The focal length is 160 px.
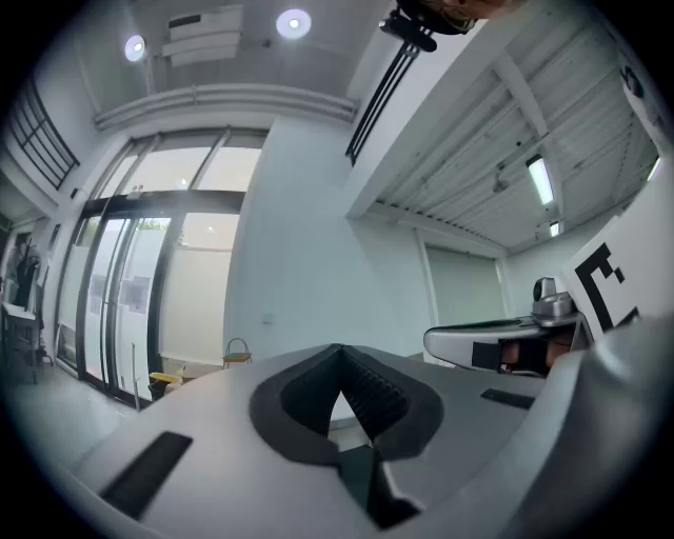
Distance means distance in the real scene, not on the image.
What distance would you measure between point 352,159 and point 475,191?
6.269 ft

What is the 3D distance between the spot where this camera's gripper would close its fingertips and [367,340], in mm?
1587

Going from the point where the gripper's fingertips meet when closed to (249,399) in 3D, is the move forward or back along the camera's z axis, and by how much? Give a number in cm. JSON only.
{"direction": "back", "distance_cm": 6.5}

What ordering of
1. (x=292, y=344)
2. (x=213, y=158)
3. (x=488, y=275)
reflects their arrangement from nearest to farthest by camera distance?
(x=292, y=344), (x=213, y=158), (x=488, y=275)

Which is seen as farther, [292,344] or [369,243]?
[369,243]

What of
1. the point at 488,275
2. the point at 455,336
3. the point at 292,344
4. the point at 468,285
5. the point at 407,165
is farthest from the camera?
the point at 488,275

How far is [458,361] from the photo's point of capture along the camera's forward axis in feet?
0.331

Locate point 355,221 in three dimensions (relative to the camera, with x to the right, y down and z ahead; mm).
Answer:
(199, -565, 1939)

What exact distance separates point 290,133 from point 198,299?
110.41 inches

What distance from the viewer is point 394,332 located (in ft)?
5.388

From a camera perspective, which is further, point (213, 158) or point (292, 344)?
point (213, 158)

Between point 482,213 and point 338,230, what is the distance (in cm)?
264.1

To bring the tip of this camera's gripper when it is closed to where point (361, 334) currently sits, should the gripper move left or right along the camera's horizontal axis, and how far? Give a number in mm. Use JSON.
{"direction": "right", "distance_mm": 214}

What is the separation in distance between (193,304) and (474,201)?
3984mm

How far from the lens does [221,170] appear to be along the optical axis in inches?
75.03

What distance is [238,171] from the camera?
1.993 meters

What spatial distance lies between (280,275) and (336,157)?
6.835ft

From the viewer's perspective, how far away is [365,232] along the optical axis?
6.370ft

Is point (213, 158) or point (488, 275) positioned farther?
point (488, 275)

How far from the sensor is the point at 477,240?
2868 millimetres

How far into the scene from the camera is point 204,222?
162.2 centimetres

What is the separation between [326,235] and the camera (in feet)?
5.685

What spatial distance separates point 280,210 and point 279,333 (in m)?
1.264

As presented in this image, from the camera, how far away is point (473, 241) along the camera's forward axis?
9.111 feet

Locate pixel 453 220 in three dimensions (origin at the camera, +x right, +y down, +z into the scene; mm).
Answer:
(2071, -842, 2478)

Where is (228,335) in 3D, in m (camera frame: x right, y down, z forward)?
(-0.926, 0.572, 1.104)

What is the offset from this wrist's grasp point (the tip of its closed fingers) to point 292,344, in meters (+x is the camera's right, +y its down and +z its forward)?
(-0.420, 0.630, 1.166)
